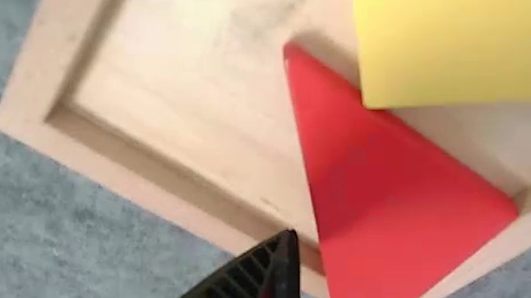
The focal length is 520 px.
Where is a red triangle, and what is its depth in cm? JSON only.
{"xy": [403, 211], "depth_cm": 13.2}
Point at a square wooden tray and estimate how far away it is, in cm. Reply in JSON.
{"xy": [148, 83], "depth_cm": 12.3}
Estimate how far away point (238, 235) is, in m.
0.148
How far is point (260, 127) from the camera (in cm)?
12.9
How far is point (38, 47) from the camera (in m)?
0.116
